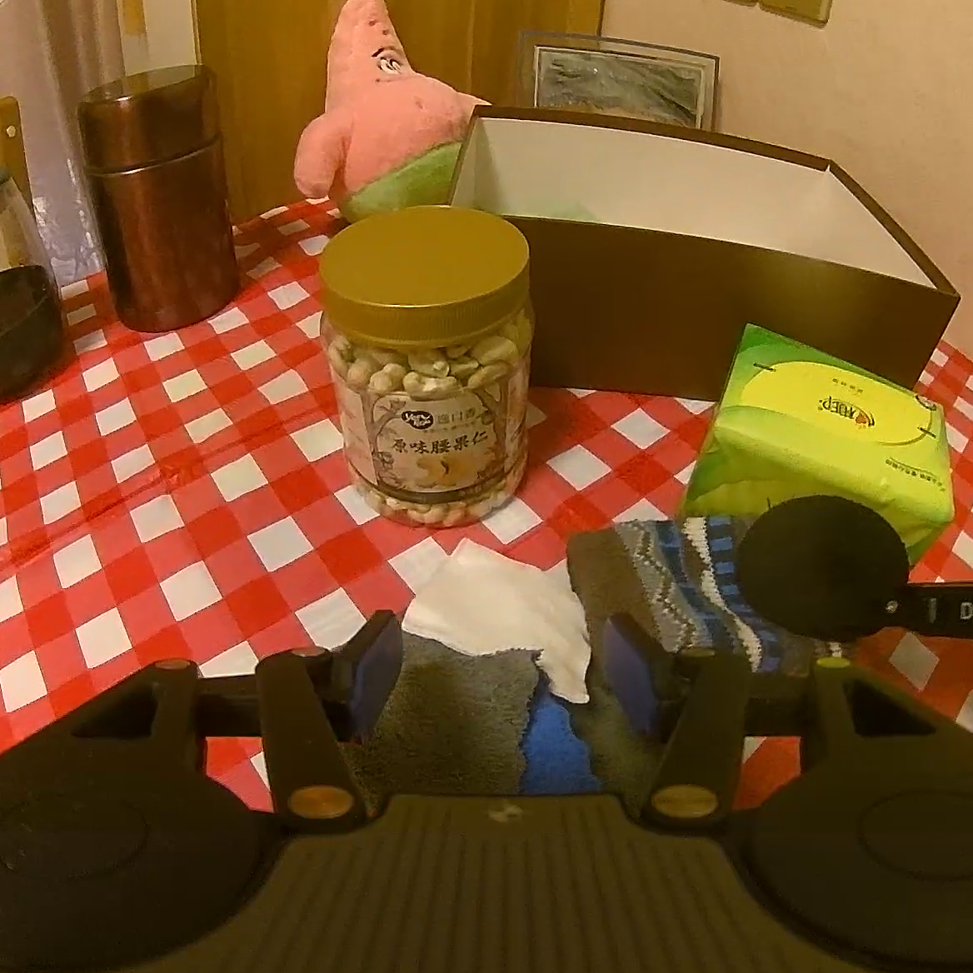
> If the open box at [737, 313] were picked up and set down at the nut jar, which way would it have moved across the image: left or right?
left
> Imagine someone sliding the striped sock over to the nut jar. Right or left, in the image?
left
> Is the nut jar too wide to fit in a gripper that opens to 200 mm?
nope
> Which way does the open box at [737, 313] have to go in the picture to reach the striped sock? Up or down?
down
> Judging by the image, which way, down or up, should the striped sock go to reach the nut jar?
up
